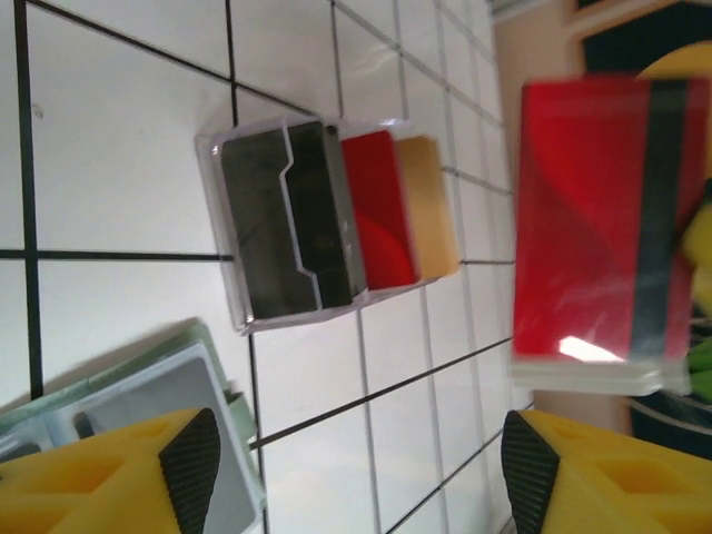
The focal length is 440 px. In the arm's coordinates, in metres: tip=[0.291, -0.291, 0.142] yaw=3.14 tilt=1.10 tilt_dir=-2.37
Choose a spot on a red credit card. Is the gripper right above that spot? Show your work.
Red credit card: at (612, 161)
Where the gripper would land: (93, 401)
Error right in the image ≈ 0.062 m
Error up in the image ≈ 0.073 m
Image right, in the arm's axes = (cos(yaw), sin(yaw)) = (cos(3.14), sin(3.14)) = (-1.000, 0.002)
Image up, in the arm's axes = (-sin(yaw), cos(yaw)) = (-0.002, -1.000)
Move = error right · image right + error up · image up = 0.062 · (-1.000, 0.002) + 0.073 · (-0.002, -1.000) = (-0.062, -0.073) m
New position = tip + move = (0.291, -0.291) + (-0.062, -0.073) = (0.229, -0.364) m
Length of the move = √((-0.062)² + (-0.073)²) = 0.096 m
Lined up (within 0.02 m)? 0.096 ≥ 0.02, so no
